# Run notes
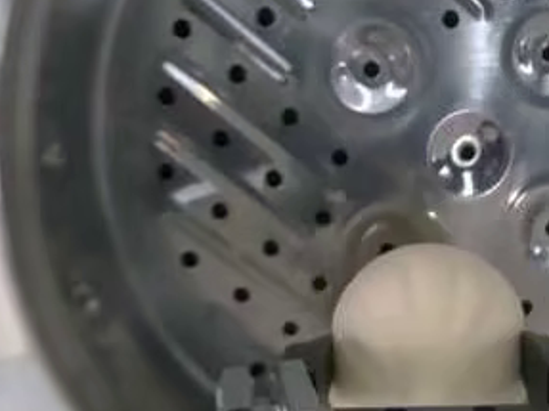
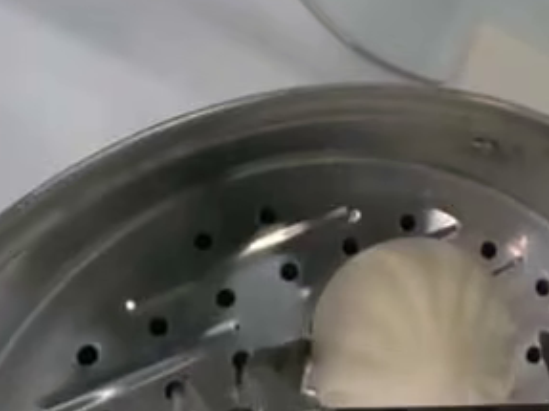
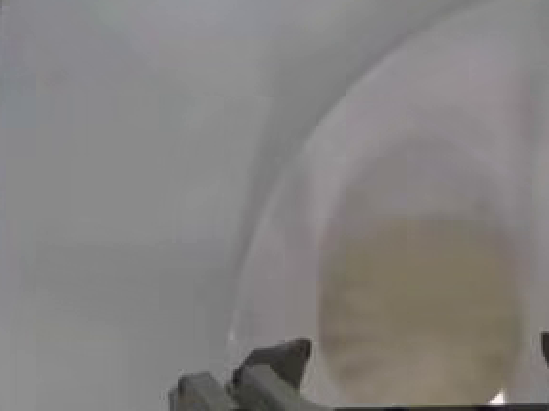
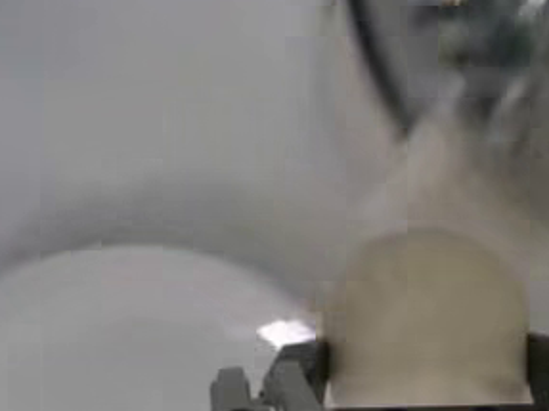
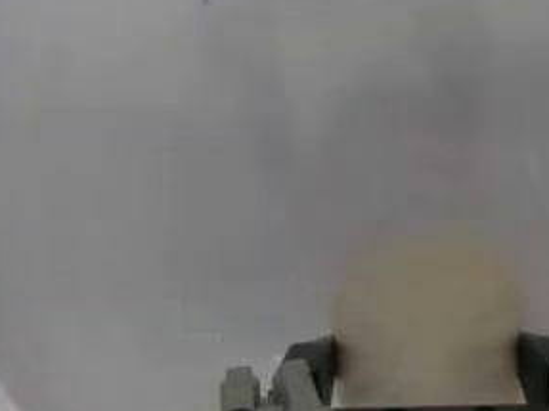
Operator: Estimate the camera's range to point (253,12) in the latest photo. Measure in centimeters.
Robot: 26.3 centimeters
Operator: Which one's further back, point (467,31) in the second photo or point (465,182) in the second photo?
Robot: point (467,31) in the second photo
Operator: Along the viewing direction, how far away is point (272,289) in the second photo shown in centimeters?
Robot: 25.7 centimeters
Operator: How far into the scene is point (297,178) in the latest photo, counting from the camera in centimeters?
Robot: 26.0 centimeters
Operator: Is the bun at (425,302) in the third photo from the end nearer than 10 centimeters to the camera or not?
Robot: no
